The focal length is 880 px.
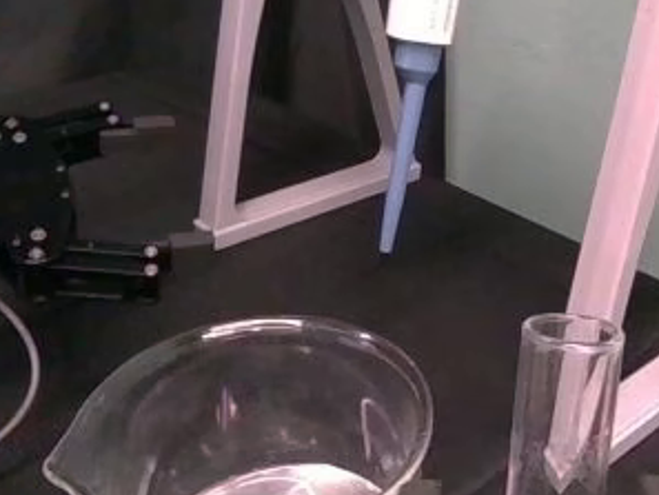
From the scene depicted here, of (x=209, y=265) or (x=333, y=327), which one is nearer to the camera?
(x=333, y=327)

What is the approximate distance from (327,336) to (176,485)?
2.49 inches

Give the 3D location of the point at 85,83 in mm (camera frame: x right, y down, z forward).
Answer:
(-207, -142, 797)

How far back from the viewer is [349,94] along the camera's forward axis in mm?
1010

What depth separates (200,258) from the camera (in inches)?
21.74

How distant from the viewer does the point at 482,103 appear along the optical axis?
0.995 m

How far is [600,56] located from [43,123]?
59.5 centimetres

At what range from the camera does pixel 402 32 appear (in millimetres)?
369

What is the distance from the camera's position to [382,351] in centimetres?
26.2

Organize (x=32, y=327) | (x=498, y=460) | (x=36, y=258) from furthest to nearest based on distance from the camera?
(x=32, y=327) > (x=498, y=460) > (x=36, y=258)

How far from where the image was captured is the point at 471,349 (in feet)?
1.555

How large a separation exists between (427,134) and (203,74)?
0.313 metres

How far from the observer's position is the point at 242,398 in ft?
0.933

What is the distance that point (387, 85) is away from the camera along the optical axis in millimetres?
597

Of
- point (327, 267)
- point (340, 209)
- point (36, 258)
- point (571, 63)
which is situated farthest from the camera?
point (571, 63)

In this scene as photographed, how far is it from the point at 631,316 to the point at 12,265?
0.320 metres

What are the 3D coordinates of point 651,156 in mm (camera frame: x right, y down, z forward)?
(118, -33, 307)

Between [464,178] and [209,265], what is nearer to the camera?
[209,265]

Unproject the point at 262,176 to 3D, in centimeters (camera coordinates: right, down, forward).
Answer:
(-4.7, -5.2, 66.0)

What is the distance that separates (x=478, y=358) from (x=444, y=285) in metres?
0.070

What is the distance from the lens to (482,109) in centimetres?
100.1

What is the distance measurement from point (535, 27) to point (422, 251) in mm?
430

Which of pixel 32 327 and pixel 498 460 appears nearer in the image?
pixel 498 460
